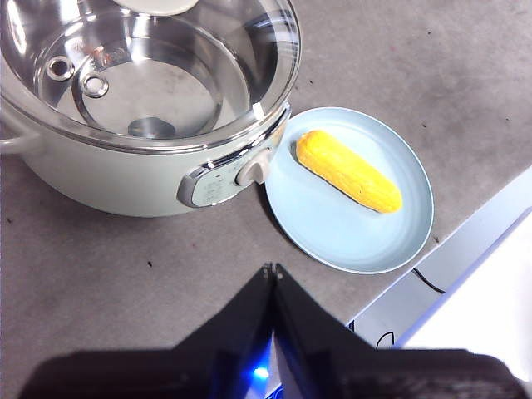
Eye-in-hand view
I need the length of the yellow corn located at x=348, y=169. Reply in plain English. The overall length of the yellow corn located at x=348, y=169 works out to 135 mm.
Is the yellow corn located at x=348, y=169 more than 19 mm wide, edge to edge? Yep
Which lies at a shorter distance from the camera: the yellow corn located at x=348, y=169 or the sage-green steamer located at x=108, y=178? Reply in plain English. Comparing the yellow corn located at x=348, y=169 and the sage-green steamer located at x=108, y=178, the smaller distance from the camera belongs to the sage-green steamer.
What depth does the camera see the light-blue plate located at x=332, y=237 at? Reply in plain English. The light-blue plate located at x=332, y=237 is at a depth of 403 mm.
